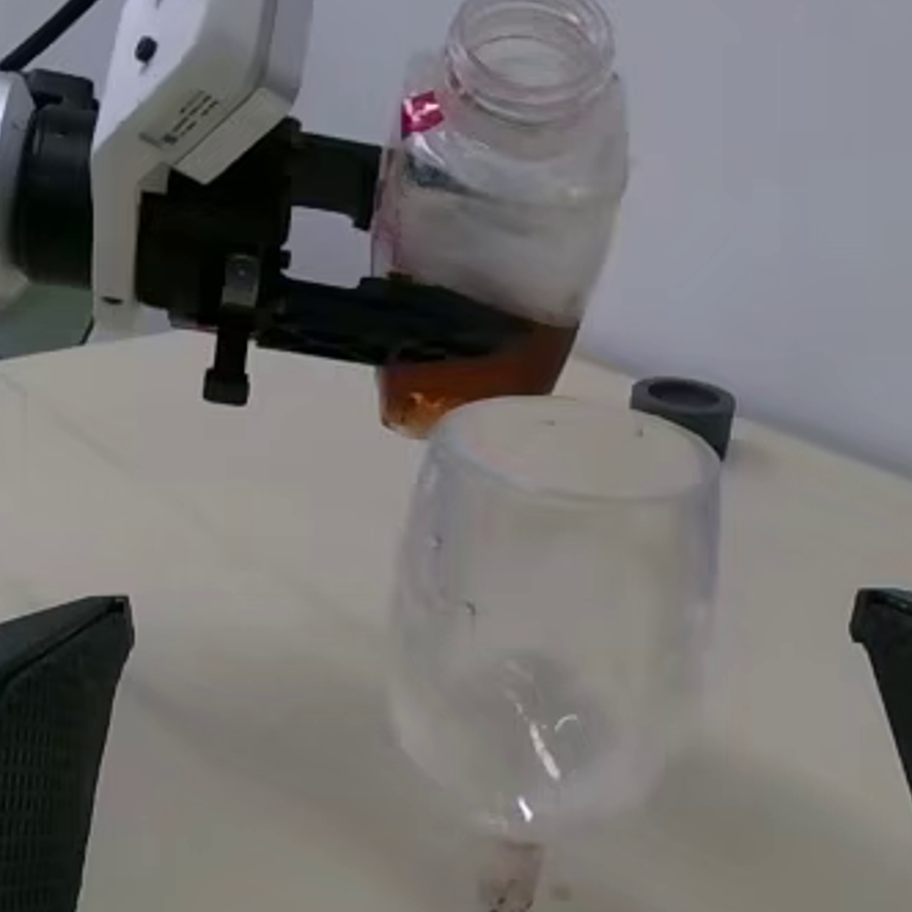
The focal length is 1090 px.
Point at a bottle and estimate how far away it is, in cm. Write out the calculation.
Pixel: (495, 210)
Edges: (382, 181), (608, 239)
Span in the image = sqrt((608 - 382)**2 + (239 - 181)**2) = 233 px
Real span ~ 5.8 cm
Depth = focal length * real span / span in the image = 1090 * 5.8 / 233 = 27.1 cm
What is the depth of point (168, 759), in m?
0.372
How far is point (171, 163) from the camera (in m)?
0.250
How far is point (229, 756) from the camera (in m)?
0.375
